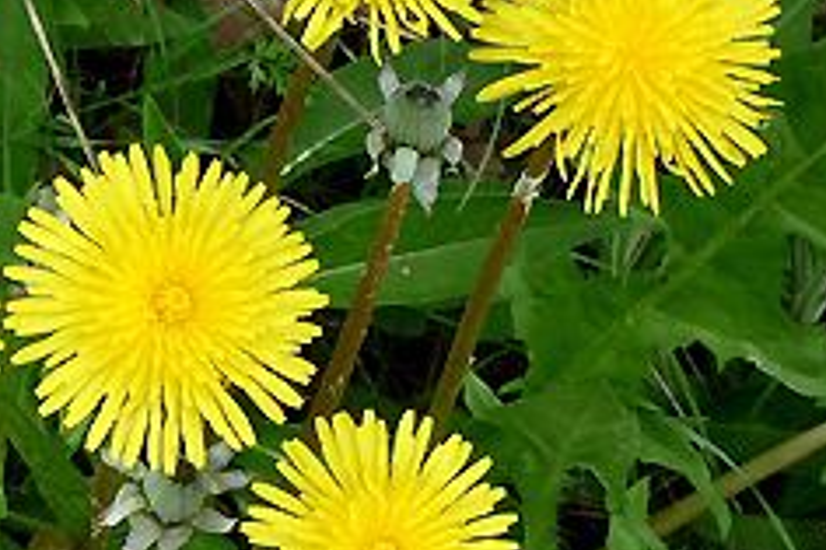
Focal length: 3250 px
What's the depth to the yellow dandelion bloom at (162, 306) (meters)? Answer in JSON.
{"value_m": 0.415}

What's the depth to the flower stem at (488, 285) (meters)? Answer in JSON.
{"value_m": 0.455}

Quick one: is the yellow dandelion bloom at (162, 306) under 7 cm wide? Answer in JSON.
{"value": true}

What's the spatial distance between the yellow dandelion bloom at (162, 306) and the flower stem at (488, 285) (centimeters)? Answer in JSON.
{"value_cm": 5.7}

